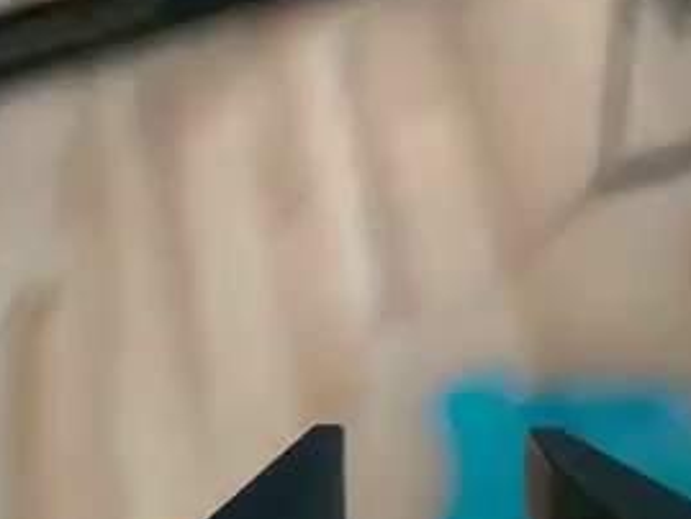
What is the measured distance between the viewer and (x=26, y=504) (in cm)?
45.3

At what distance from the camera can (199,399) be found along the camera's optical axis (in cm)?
46.6

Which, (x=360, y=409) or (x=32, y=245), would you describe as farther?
(x=32, y=245)

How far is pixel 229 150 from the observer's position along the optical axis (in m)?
0.561

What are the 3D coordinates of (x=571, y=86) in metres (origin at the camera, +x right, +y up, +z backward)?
(0.143, 0.108, -0.528)

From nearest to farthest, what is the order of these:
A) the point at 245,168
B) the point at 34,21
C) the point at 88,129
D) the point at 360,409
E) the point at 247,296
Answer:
1. the point at 360,409
2. the point at 247,296
3. the point at 245,168
4. the point at 88,129
5. the point at 34,21

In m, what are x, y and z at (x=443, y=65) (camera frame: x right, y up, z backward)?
(0.065, 0.128, -0.561)

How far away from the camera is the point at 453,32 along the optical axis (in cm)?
57.5

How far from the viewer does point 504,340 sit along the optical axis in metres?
0.444

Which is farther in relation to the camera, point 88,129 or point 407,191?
point 88,129

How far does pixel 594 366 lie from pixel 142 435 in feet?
0.811

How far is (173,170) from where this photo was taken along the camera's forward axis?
22.19 inches

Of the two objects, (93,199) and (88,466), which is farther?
(93,199)

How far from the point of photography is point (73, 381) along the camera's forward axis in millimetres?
491

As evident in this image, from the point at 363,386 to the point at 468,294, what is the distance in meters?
0.078

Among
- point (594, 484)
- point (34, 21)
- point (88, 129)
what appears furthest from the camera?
point (34, 21)

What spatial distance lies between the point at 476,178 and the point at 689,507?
0.435 meters

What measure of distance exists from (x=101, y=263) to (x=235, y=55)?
18.3 cm

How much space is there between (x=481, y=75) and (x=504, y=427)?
0.843ft

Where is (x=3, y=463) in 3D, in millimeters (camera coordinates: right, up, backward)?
(-192, -116, -471)

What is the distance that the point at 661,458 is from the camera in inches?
13.50

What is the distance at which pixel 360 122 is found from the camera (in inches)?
21.67
